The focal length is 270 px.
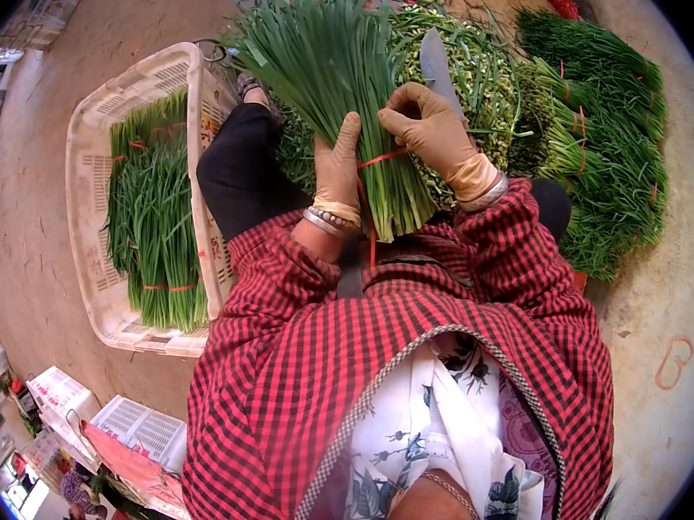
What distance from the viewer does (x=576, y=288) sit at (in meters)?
0.230

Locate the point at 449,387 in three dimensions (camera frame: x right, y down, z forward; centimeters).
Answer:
(7.9, 9.6, 17.4)

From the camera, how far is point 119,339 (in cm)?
48.4

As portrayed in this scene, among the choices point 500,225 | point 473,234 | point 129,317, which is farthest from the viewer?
point 129,317

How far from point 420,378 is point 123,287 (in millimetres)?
866

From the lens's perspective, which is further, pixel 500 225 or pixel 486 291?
pixel 486 291

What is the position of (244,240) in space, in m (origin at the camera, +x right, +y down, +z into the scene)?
(-0.160, -0.032, 0.396)

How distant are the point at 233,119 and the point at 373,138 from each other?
15.79 inches

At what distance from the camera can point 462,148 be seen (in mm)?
225

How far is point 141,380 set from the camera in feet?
3.137

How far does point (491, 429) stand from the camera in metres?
0.140

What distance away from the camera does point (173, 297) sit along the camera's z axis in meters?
0.537

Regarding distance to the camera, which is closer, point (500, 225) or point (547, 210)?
point (500, 225)

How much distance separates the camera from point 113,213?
553 mm

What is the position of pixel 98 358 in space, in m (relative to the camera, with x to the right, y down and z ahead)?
(-1.465, 0.583, 0.967)

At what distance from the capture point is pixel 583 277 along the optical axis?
0.880 meters

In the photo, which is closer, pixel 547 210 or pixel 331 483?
pixel 331 483

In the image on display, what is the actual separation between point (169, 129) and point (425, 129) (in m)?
0.639

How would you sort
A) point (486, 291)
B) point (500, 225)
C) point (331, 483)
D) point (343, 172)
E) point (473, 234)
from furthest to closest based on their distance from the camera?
point (486, 291)
point (343, 172)
point (473, 234)
point (500, 225)
point (331, 483)

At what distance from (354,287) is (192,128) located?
39.3 cm

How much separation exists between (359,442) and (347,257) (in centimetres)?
25.8

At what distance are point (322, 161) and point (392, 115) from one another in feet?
0.328

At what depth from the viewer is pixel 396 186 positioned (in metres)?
0.311
